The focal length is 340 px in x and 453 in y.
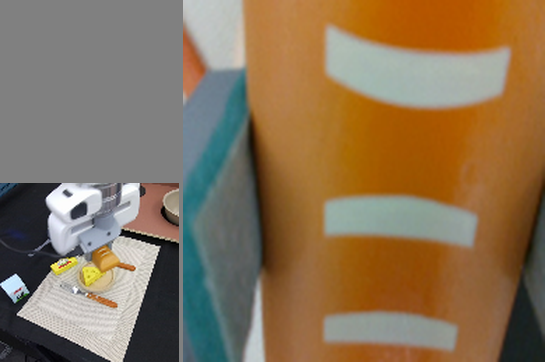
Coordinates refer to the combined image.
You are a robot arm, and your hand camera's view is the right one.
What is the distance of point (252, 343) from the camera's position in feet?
0.978

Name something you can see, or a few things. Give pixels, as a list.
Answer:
- bread block [396,184]
